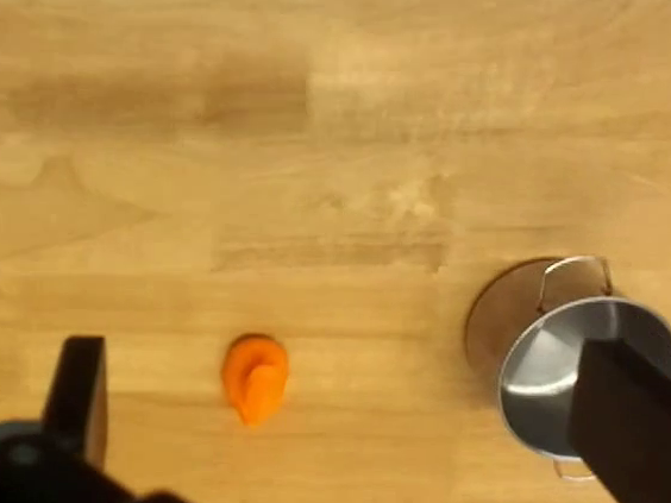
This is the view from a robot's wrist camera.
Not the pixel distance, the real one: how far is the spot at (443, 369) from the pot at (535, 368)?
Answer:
roughly 5.3 cm
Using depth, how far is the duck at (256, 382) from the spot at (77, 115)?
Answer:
roughly 17.7 cm
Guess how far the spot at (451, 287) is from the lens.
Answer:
roughly 52.8 cm
